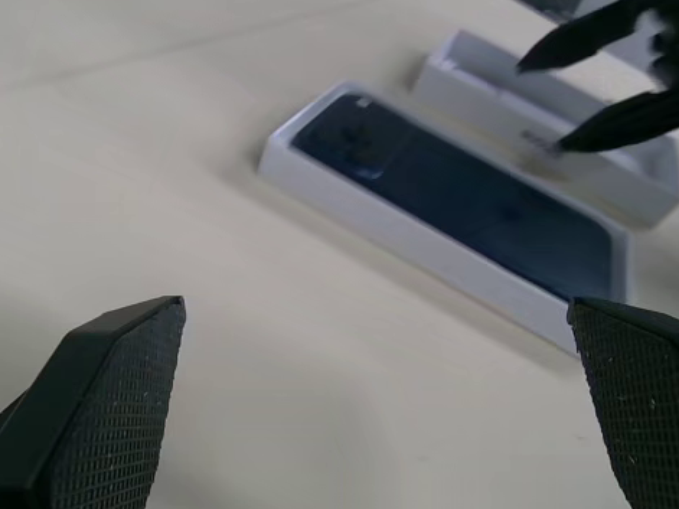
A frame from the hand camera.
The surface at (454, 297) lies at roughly 0.25 meters from the camera.
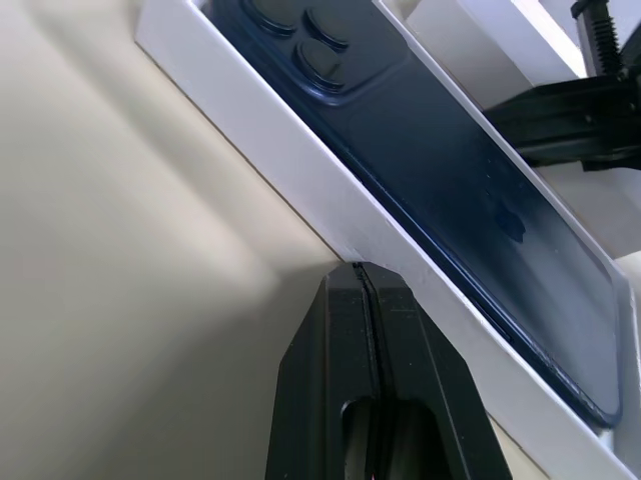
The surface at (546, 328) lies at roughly 0.10 meters from the camera.
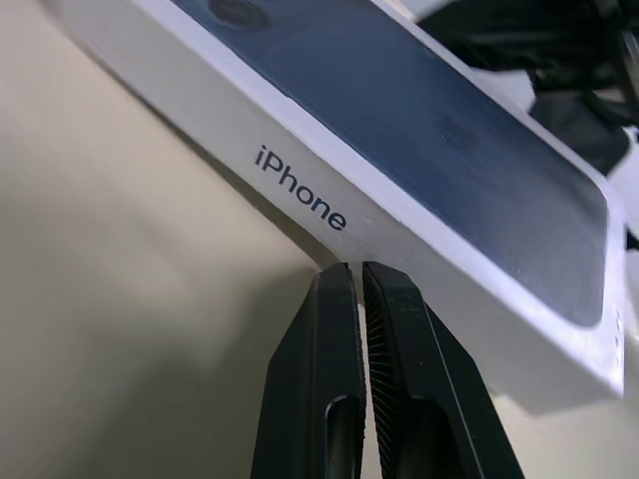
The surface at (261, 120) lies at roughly 0.09 meters from the camera.
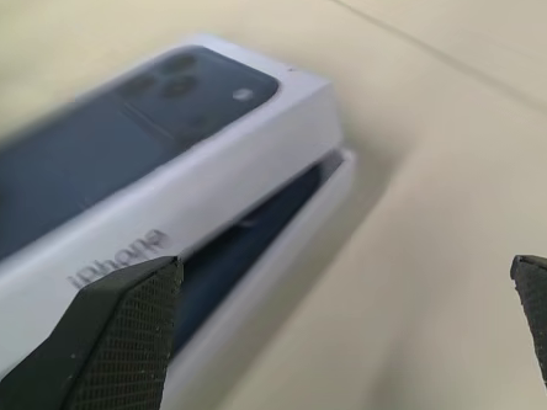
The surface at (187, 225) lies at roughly 0.16 meters from the camera.
